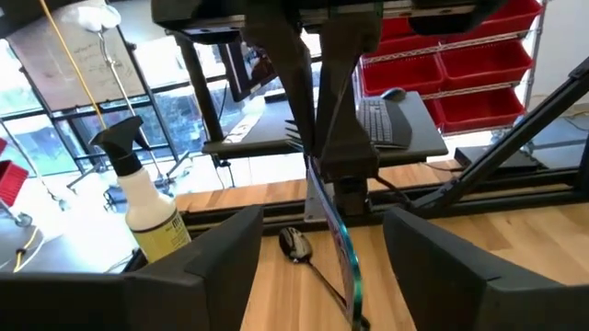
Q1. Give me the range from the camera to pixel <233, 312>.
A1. 0.07 m

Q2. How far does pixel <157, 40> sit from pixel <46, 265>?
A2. 2.11 m

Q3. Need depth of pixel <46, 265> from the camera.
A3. 2.27 m

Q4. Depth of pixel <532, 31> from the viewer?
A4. 2.04 m

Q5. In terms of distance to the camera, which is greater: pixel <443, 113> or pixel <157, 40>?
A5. pixel <157, 40>

